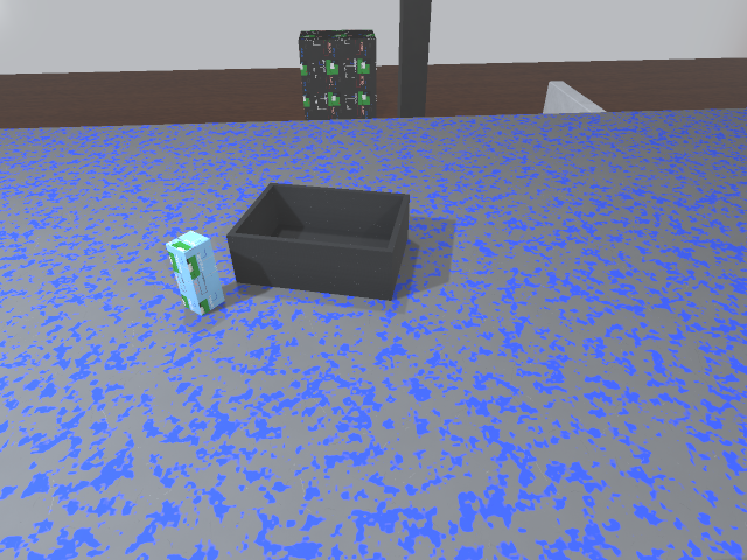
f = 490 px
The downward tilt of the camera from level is 37 degrees.
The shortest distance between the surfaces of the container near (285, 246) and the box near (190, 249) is 0.030 m.
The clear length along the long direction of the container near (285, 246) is 0.167 m.
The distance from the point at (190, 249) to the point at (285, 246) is 0.094 m.
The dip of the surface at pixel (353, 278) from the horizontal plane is 90 degrees.
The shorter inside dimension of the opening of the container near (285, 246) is 0.118 m.
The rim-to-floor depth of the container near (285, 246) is 0.057 m.
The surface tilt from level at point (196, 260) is 90 degrees.
